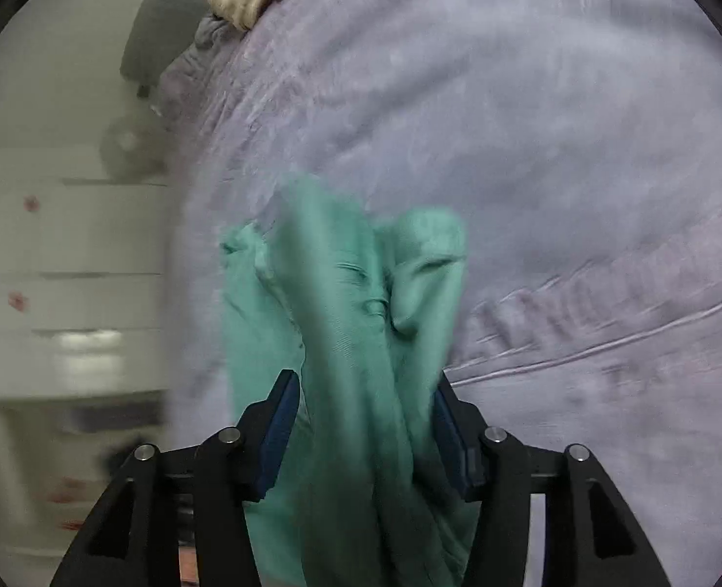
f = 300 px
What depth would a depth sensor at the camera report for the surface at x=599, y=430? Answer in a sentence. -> It's about 0.085 metres away.
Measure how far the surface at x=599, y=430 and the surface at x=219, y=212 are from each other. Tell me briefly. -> Roughly 0.496 metres in a straight line.
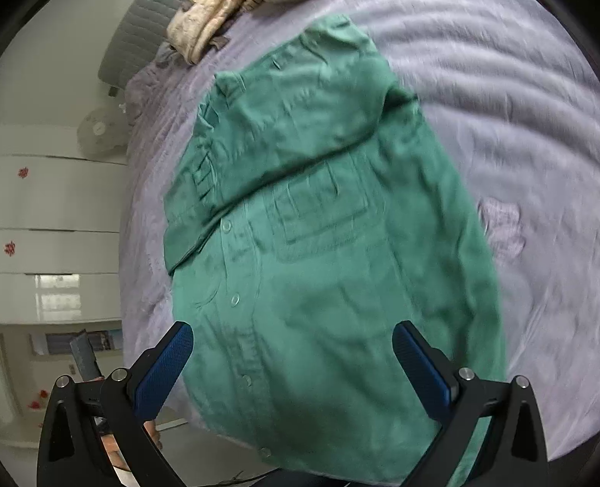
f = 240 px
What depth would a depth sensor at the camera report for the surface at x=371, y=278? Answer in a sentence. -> It's about 0.188 metres away.
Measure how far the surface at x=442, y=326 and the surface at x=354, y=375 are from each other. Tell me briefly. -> Roughly 0.083 metres in a straight line.
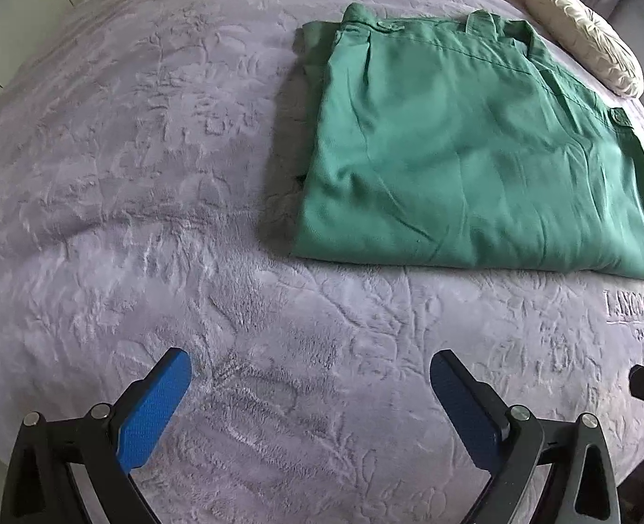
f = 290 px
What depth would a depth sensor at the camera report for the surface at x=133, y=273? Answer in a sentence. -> It's about 0.206 metres away.
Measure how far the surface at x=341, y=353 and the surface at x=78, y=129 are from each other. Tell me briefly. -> Roughly 0.377 metres in a straight line.
